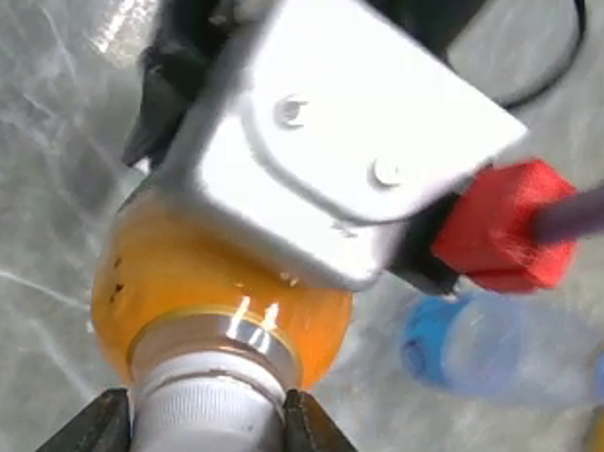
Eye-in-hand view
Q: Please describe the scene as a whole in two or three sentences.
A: A rounded, glossy orange object with a metallic collar and a whitish ribbed end lies over a grey surface with pale, marble-like veins, with dark gripper parts at the lower edge. Above it is a silver metal plate-like bracket fastened with two visible screws, next to black parts and a bright red faceted piece. To the right, a blurry transparent object with a blue end rests on the surface, and a black cable curves near the upper right.
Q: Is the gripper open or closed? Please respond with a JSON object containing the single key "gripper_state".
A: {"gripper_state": "open"}
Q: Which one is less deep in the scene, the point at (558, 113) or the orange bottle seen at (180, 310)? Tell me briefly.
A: Looks like the orange bottle seen at (180, 310).
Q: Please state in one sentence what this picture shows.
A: The picture is a close-up view from a gripper-mounted camera, showing a rounded orange object with a metallic collar and a ribbed whitish end, beside a metal bracket, a red faceted part and a clear bottle-like object with blue at one end.
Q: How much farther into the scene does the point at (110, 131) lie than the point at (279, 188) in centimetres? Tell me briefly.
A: Approximately 26.0 cm.
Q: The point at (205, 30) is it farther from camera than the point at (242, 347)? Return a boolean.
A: True
